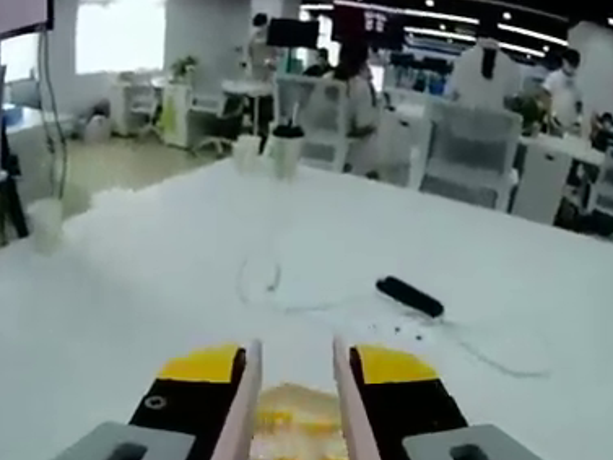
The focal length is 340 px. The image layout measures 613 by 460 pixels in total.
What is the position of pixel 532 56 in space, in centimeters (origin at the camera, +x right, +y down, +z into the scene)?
(389.1, -280.1, 435.7)

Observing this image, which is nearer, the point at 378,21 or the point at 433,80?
the point at 378,21

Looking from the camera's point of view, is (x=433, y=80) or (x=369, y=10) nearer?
(x=369, y=10)

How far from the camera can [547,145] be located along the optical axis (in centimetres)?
219.2

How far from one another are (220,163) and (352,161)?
1137 millimetres

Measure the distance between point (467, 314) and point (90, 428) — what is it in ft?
1.737

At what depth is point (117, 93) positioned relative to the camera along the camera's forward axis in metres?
3.851

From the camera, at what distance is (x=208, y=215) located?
724 millimetres

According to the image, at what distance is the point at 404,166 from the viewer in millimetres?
2574

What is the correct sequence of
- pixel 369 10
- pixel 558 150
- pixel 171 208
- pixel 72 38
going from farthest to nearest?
pixel 72 38
pixel 369 10
pixel 558 150
pixel 171 208

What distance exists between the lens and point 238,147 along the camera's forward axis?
99.8 cm

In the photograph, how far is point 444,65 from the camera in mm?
4808

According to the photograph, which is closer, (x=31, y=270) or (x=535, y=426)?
(x=535, y=426)

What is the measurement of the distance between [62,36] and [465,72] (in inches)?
189.08

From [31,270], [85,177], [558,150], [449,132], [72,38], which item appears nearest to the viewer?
[31,270]

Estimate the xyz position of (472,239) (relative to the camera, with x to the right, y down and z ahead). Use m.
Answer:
(0.372, 0.030, 0.712)

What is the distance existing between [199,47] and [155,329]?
19.802ft

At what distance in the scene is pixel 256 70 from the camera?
4239mm

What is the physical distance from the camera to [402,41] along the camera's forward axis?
2.426 metres

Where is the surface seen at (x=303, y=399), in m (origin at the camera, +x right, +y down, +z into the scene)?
(-0.002, 0.174, 0.323)

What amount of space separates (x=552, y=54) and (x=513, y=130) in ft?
16.575

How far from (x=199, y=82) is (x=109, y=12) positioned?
2220 millimetres

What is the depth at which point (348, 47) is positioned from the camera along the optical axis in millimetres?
1860
